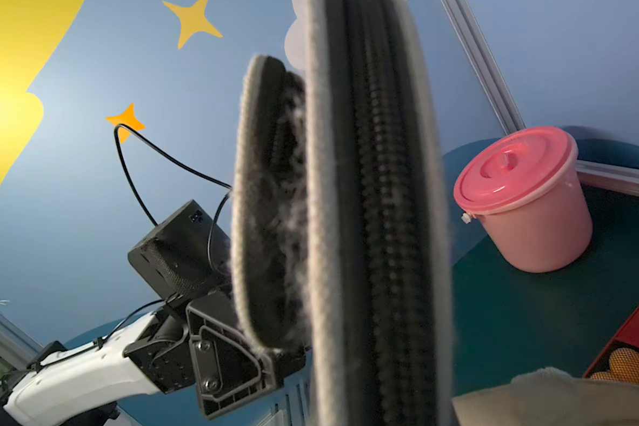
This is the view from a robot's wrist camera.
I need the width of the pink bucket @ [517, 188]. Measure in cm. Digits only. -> 19
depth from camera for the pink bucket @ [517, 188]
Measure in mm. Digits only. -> 578
